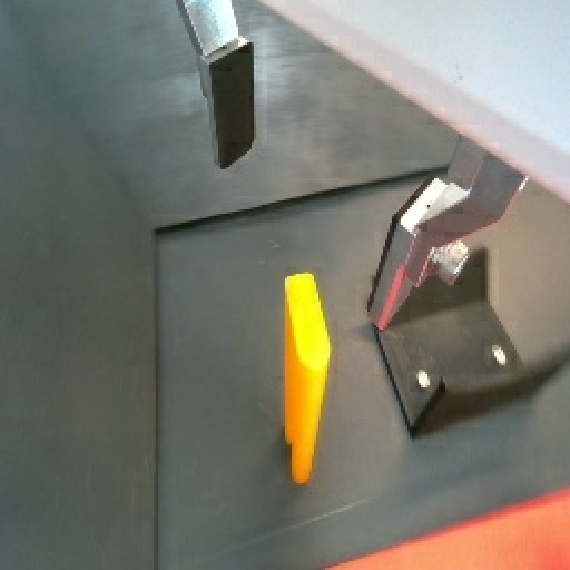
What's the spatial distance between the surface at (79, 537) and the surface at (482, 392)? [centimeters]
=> 28.2
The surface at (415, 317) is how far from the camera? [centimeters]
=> 33.2
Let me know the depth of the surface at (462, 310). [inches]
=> 13.3
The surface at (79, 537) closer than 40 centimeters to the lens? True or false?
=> true
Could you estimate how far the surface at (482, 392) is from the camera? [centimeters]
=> 25.4
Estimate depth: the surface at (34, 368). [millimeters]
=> 232
